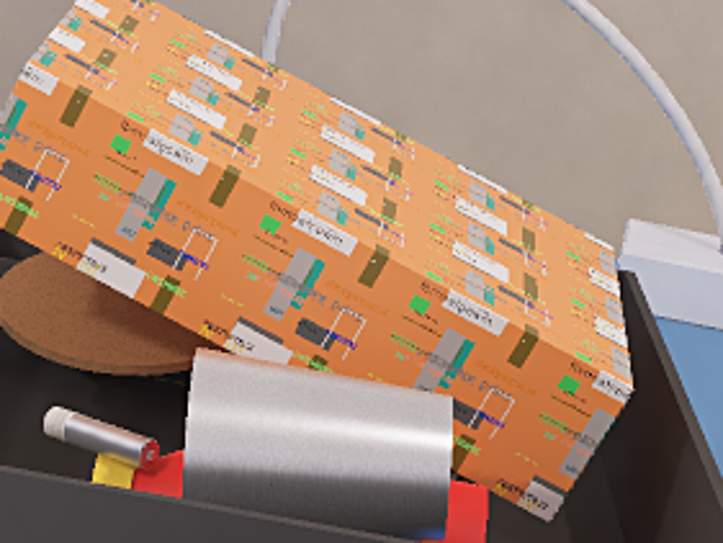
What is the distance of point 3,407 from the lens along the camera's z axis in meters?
0.992

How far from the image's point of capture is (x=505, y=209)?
3.181 ft

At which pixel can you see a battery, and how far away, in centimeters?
[101, 438], 82.6 centimeters

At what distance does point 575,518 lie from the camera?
3.258 feet

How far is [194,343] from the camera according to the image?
92.7cm

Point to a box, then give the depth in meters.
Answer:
(310, 235), 0.838 meters

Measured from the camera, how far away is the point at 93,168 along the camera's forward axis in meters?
0.835

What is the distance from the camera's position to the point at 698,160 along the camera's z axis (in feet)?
4.483

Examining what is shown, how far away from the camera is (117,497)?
71.1cm
